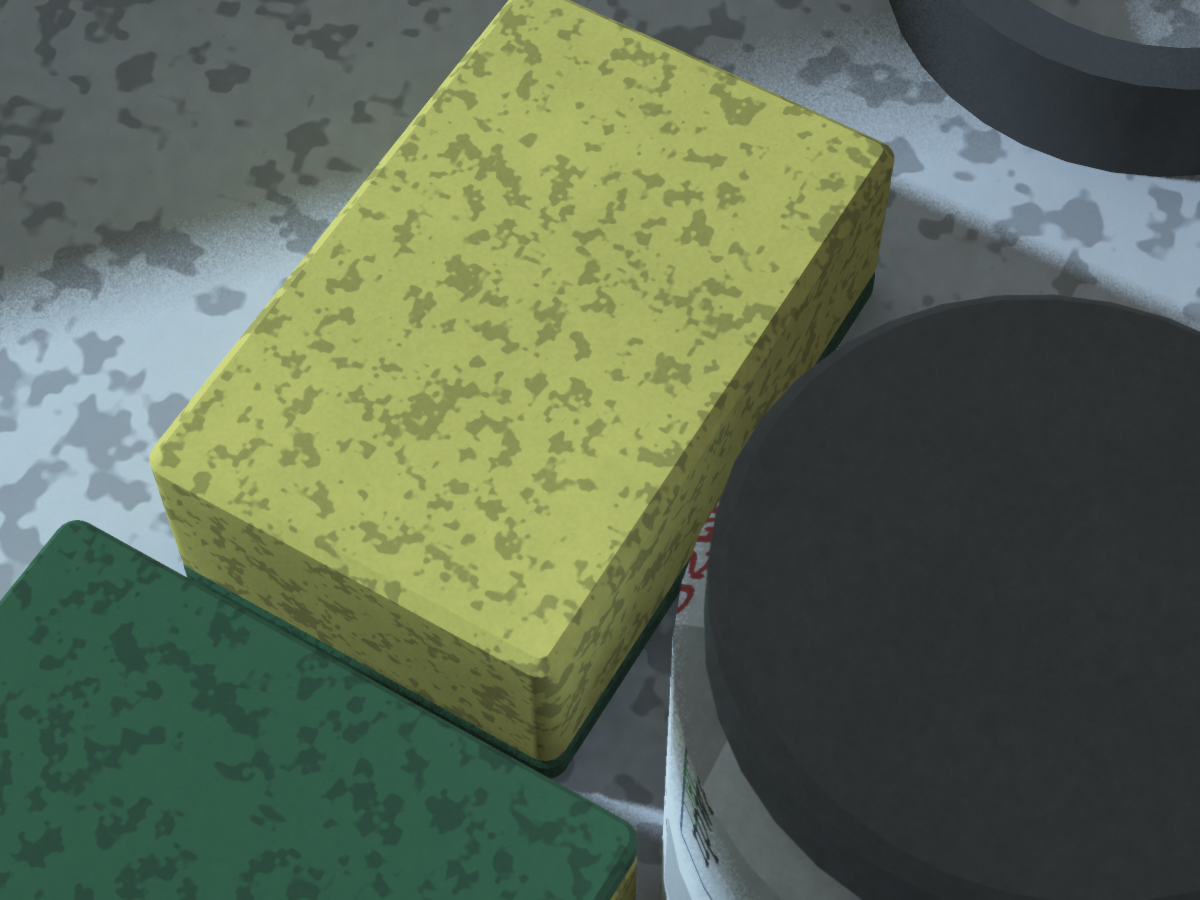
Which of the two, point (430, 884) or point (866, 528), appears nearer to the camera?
point (866, 528)

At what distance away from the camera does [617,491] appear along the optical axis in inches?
13.59

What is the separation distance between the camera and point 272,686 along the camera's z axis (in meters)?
0.333

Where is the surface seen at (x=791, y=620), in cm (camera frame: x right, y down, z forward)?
(2.0, 1.8, 25.3)

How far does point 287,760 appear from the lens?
1.073 ft

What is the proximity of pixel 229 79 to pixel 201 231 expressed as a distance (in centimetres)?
3.4

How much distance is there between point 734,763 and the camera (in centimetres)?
26.2

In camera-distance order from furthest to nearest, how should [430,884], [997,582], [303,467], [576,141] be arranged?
[576,141] > [303,467] > [430,884] > [997,582]

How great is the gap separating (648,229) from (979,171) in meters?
0.082

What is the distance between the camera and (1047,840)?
24.1 centimetres

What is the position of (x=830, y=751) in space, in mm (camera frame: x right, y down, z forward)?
(23, 31, 245)

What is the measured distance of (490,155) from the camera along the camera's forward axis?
0.376 meters

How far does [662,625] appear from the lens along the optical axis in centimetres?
37.8

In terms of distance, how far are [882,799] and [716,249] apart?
141mm

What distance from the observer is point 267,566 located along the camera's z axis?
13.97 inches

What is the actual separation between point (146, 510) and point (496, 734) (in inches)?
2.87

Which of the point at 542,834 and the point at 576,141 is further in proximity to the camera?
the point at 576,141
